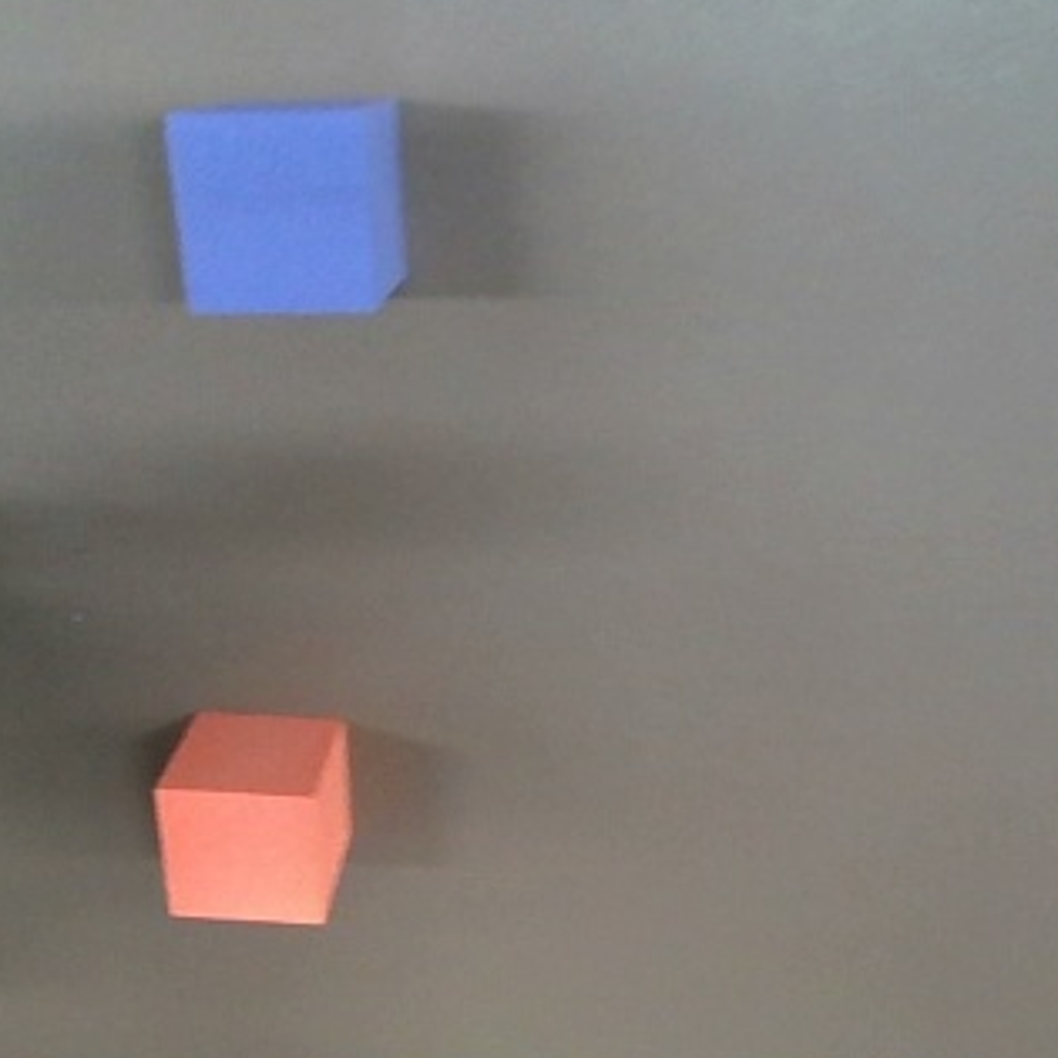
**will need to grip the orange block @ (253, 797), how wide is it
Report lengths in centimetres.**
7.5 cm

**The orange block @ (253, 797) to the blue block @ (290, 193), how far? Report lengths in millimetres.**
221 mm

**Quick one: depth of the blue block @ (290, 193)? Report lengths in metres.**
0.389 m

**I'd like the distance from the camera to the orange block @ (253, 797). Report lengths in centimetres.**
49.0 cm

